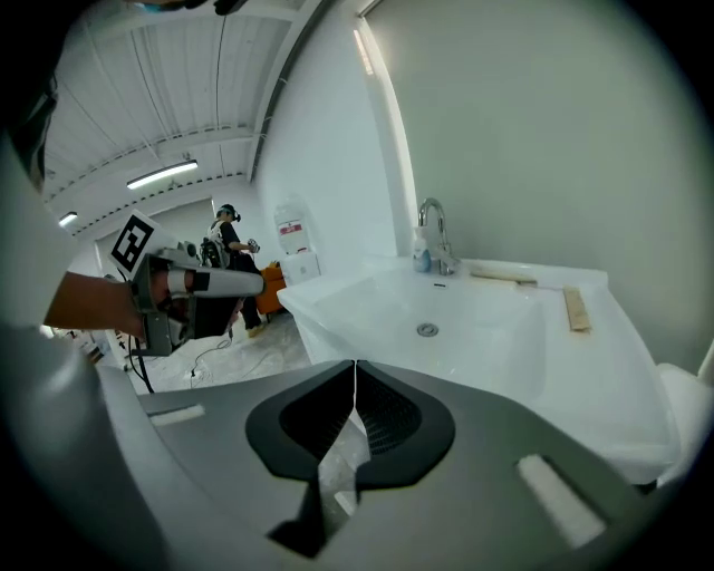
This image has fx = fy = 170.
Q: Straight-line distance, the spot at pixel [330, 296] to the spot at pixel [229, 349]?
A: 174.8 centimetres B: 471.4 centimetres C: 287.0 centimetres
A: A
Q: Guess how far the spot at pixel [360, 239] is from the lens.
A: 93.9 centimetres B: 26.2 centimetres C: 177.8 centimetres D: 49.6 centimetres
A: A
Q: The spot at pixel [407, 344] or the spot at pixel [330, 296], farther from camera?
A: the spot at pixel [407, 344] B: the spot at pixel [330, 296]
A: B
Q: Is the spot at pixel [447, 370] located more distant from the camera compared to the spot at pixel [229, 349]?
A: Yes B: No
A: B
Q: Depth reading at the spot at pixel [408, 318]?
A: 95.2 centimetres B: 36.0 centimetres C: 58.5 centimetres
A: C
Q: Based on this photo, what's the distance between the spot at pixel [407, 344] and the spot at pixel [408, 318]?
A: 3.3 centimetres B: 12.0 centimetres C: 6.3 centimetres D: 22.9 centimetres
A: B
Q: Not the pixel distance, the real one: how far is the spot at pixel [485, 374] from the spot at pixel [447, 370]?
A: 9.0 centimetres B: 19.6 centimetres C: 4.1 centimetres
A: A
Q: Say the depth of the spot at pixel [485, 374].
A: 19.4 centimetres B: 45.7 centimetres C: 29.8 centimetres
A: C
